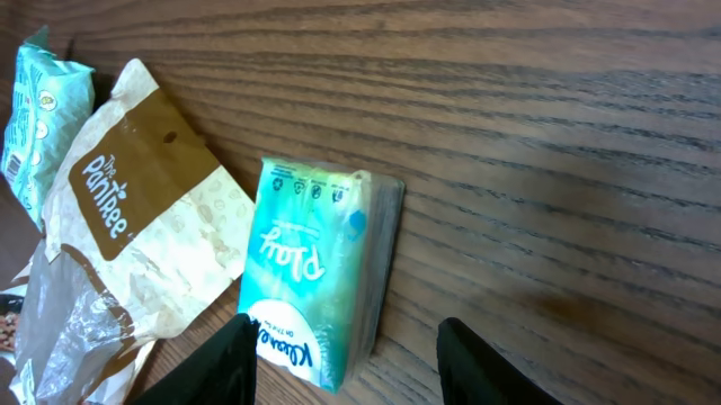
If the snack bag at (149, 207) had to be moved to sit on the centre marker, should it go left or right?
Right.
If this photo were rotated 180 degrees, which side would the snack bag at (149, 207) be on, left or right?
Right.
